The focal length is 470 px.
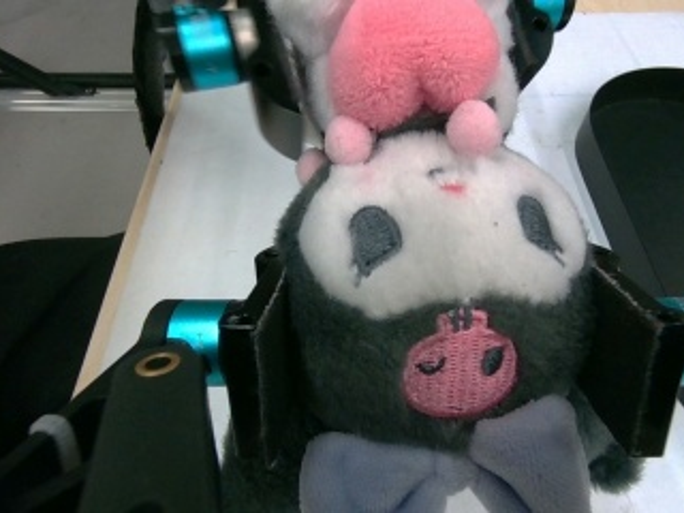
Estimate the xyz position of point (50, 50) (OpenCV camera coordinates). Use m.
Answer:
(-0.915, -0.651, 1.541)

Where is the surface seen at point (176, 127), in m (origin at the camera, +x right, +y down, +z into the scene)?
(-0.126, -0.099, 0.367)

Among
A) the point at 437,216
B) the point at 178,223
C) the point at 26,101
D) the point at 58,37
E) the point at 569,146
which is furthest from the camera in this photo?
the point at 58,37

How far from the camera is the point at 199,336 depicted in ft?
0.228

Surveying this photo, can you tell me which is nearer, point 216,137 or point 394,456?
point 394,456

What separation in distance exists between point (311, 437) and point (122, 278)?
254 mm

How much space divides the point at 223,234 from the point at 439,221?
0.853ft

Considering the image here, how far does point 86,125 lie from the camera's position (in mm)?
1332

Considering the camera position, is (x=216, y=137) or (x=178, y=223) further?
(x=216, y=137)

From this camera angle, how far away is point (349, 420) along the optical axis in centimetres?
6.3

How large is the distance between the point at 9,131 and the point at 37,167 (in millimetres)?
191

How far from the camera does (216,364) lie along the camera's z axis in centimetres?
6.9

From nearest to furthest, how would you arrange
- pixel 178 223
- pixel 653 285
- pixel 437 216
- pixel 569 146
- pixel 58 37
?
pixel 437 216 < pixel 653 285 < pixel 178 223 < pixel 569 146 < pixel 58 37

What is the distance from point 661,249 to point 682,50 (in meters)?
0.250

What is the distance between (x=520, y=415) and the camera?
0.199 ft

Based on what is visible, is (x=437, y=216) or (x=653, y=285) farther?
(x=653, y=285)

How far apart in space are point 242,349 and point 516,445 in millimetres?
38

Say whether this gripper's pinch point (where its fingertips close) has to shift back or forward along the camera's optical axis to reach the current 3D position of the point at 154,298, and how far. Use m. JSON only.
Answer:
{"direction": "forward", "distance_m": 0.169}

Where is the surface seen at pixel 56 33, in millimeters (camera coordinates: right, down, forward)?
(-931, -733, 1600)

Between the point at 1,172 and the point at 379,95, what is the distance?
146.8 cm

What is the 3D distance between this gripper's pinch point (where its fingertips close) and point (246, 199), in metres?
0.230

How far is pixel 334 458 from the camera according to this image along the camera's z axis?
6.3 centimetres

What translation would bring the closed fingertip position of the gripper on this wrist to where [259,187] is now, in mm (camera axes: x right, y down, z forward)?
(-75, -54, 216)

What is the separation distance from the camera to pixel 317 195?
6.8 cm

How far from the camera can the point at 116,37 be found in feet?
5.162

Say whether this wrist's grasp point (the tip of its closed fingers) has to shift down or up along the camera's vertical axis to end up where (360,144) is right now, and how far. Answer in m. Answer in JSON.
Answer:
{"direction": "up", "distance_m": 0.023}

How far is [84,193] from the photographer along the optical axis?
3.876 feet
